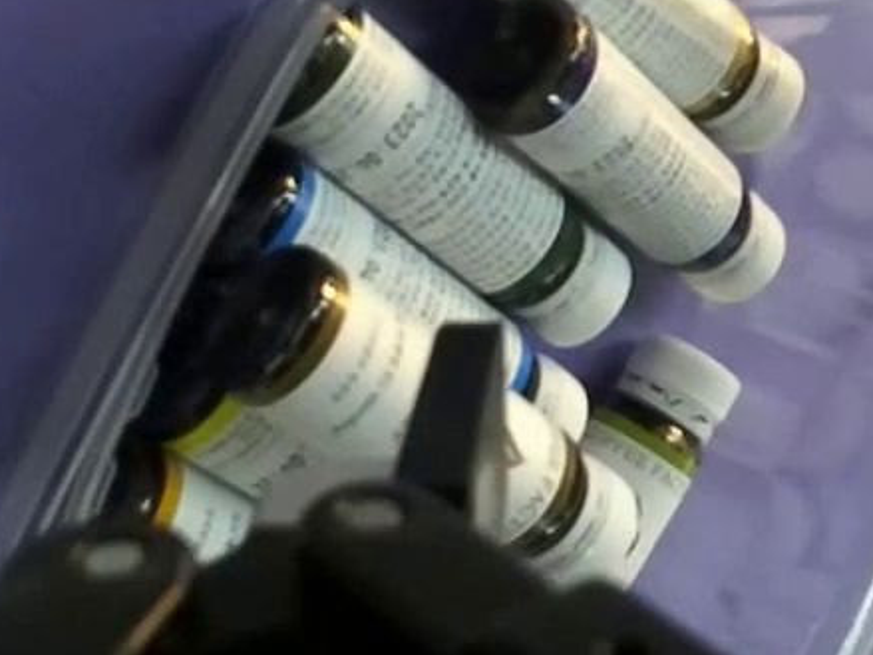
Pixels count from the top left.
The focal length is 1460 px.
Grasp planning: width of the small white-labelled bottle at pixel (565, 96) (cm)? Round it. About 2 centimetres
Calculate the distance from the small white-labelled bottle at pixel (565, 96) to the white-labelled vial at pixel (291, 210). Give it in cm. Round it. About 5 centimetres
